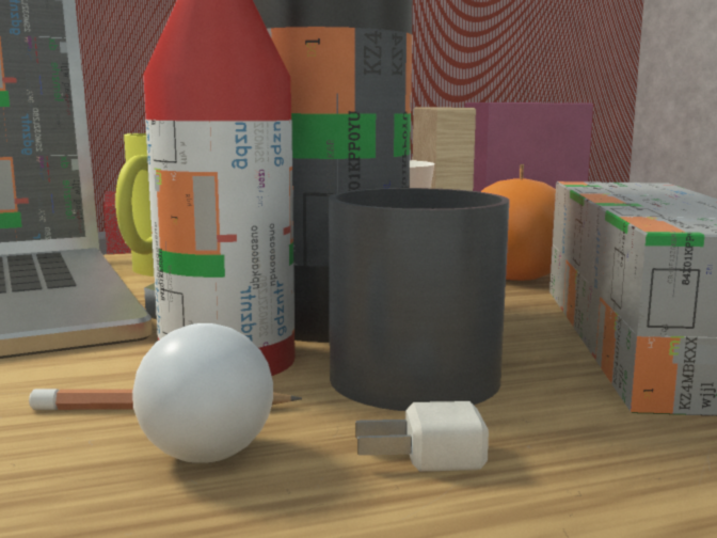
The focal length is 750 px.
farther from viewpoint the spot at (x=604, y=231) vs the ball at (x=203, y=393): The spot at (x=604, y=231)
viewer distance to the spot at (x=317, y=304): 15.1 inches
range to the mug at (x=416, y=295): 11.4 inches
